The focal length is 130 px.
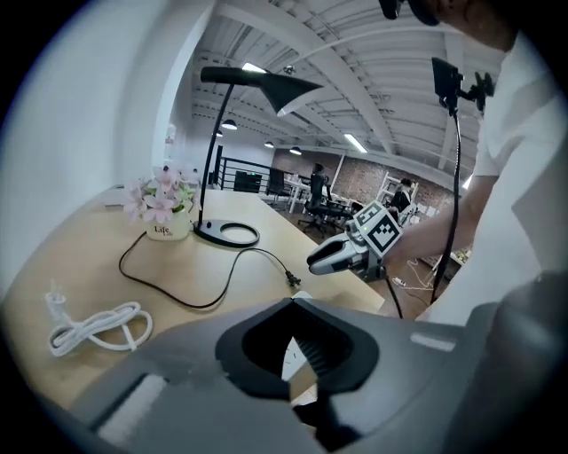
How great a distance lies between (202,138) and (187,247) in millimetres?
5630

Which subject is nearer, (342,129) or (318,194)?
(318,194)

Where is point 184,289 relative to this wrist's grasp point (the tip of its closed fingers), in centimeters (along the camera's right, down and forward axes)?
(-19.8, 5.9, 9.1)

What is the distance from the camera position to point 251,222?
21.26 inches

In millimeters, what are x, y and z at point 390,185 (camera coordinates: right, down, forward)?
(3168, -1322, 3369)

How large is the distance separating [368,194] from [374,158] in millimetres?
1196

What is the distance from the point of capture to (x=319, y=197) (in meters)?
2.291

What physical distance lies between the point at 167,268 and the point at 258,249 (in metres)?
0.237

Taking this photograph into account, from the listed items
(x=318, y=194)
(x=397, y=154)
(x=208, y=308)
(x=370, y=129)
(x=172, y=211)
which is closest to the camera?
(x=208, y=308)

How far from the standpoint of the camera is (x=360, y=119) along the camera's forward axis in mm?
2469

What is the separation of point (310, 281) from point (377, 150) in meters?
4.906

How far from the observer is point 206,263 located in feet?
0.909

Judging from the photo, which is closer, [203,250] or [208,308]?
[208,308]

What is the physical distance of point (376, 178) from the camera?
357.8 centimetres

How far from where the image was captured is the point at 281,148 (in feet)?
16.591

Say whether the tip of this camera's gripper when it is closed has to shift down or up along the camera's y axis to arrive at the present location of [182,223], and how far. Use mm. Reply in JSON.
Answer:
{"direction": "up", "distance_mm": 68}

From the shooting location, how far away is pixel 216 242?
352 millimetres

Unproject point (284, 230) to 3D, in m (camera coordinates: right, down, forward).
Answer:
(-0.008, 0.004, 0.559)

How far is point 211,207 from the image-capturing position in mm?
556

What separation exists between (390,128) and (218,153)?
4.516 meters

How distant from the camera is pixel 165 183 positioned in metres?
0.210

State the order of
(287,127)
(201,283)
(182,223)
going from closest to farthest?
(201,283) < (182,223) < (287,127)

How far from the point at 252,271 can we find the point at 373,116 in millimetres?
3359

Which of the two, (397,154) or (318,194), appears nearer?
(318,194)

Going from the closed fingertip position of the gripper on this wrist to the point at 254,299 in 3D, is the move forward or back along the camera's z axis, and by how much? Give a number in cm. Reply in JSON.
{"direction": "forward", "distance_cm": 12.7}

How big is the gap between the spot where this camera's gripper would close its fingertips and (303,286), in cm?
21.3

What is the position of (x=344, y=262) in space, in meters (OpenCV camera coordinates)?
(0.113, 0.064, 0.244)
